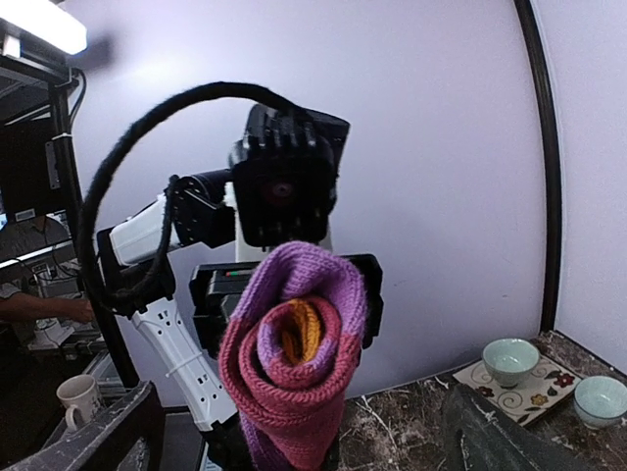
I want to know how far the spot at x=190, y=26 is from the camera. Report lengths in inches.
19.8 inches
Which has more distance from the camera: the spot at x=122, y=359 or the spot at x=244, y=202?
the spot at x=122, y=359
The spot at x=190, y=26 is how far from the spot at x=101, y=221 in inches?
15.6 inches
Which is closer to the camera if you compare the spot at x=63, y=27 and the spot at x=98, y=375?
the spot at x=63, y=27
